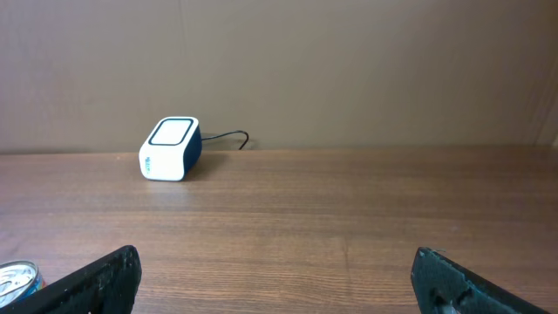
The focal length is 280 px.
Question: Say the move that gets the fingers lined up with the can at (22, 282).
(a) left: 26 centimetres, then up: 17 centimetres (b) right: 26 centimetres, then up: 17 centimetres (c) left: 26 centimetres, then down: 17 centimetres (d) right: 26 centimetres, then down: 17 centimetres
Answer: (c) left: 26 centimetres, then down: 17 centimetres

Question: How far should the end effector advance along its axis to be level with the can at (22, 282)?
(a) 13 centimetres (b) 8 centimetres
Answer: (a) 13 centimetres

